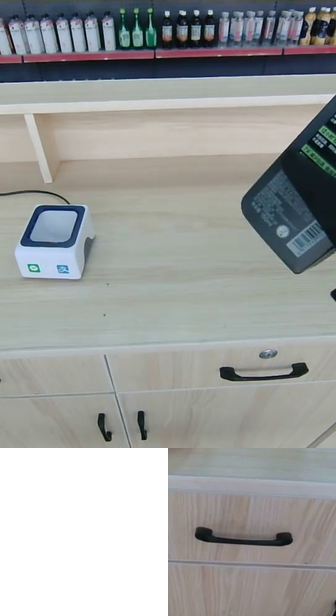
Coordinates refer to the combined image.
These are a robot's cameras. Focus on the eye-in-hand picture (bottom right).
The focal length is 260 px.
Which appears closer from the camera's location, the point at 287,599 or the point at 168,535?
the point at 168,535

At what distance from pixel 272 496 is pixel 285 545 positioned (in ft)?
0.258

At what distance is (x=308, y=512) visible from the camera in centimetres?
34.1

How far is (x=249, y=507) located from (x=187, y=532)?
100 millimetres

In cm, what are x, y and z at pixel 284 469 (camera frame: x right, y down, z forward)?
(3.8, -7.2, 30.7)

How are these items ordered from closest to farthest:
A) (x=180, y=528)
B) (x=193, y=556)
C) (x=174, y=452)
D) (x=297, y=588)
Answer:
(x=174, y=452) → (x=180, y=528) → (x=193, y=556) → (x=297, y=588)

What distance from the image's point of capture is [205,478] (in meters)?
0.296

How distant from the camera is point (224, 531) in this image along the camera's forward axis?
359 millimetres

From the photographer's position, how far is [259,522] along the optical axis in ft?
1.151

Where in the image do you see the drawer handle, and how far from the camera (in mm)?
(243,541), 354 mm

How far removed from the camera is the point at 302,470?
1.012 ft

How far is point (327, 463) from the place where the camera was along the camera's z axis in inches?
12.62

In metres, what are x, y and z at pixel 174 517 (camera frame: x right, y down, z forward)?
(-0.104, -0.018, 0.342)

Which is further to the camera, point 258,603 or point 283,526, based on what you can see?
point 258,603

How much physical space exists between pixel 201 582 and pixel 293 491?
0.238 metres

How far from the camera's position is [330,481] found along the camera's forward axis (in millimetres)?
307

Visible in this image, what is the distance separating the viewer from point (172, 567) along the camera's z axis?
418 millimetres

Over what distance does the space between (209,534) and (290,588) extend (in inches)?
8.17
